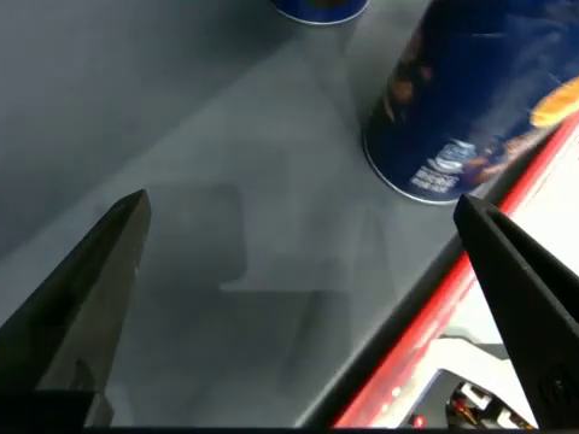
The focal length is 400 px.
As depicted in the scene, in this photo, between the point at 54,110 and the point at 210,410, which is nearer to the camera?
the point at 210,410

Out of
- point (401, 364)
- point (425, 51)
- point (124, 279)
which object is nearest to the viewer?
point (124, 279)

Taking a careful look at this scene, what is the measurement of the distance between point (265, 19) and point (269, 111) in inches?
2.50

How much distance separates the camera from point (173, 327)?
0.527 ft

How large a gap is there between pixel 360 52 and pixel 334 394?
0.587ft

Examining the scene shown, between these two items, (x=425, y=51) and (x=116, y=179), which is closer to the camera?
(x=425, y=51)

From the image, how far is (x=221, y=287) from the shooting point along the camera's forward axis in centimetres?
16.9

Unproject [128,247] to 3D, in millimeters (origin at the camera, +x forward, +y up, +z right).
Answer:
(104, -8, -44)

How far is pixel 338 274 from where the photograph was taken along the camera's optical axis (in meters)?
0.18

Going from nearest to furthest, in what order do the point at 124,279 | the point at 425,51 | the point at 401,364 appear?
the point at 124,279 → the point at 425,51 → the point at 401,364

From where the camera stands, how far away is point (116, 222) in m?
0.10

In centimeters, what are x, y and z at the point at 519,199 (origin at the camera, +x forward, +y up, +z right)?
(20.3, 0.9, 11.6)

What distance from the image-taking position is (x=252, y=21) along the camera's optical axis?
226 millimetres

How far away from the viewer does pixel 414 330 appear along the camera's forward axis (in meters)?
0.17

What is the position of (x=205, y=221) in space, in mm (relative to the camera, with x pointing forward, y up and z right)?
(179, -2, -39)

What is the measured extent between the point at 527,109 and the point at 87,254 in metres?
0.14

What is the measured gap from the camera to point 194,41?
21.7cm

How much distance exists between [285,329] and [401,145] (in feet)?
0.31

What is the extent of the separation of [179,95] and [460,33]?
0.449 ft

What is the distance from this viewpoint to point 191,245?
0.17 meters

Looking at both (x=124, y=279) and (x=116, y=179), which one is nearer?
(x=124, y=279)

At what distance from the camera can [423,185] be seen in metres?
0.18

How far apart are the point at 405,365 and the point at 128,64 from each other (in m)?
0.20
